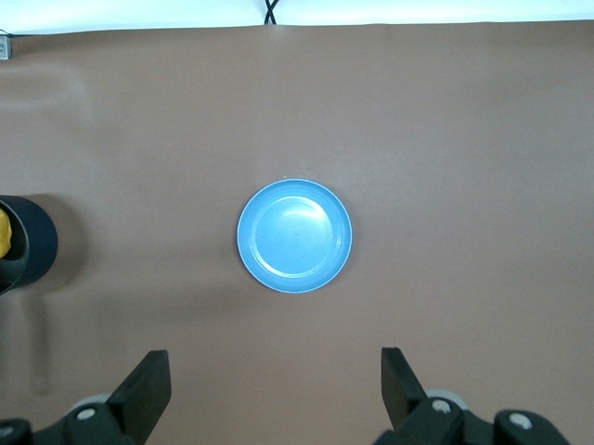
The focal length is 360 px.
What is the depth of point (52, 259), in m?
0.612
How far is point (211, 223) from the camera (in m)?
0.633
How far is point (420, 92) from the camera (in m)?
0.639
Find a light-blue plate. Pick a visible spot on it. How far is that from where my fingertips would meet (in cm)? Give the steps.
Where the fingertips would meet: at (275, 354), depth ≈ 16.4 cm
Light-blue plate: at (293, 227), depth ≈ 63.2 cm
Forward = object depth - fingertip depth = 63.2 - 16.4 = 46.8 cm
Right of the fingertips ≈ 0.1 cm
Down from the fingertips ≈ -5.3 cm
Total distance = √(forward² + right² + down²) = √(46.8² + 0.1² + (-5.3)²) = 47.1 cm
